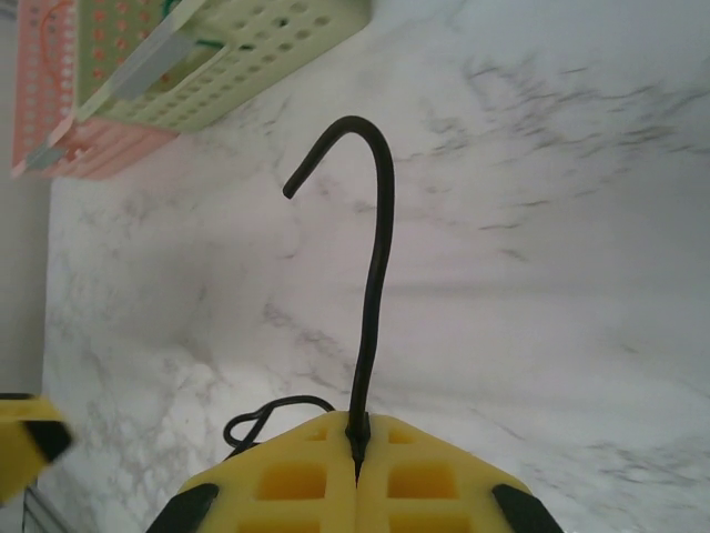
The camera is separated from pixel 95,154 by 39.7 cm.
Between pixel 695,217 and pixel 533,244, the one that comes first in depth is pixel 695,217.
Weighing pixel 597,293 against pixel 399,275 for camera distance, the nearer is pixel 597,293.
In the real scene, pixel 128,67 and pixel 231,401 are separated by 21.7 cm, point to point.
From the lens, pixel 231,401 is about 30.4 cm away.
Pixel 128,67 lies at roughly 23.9 cm from the camera.
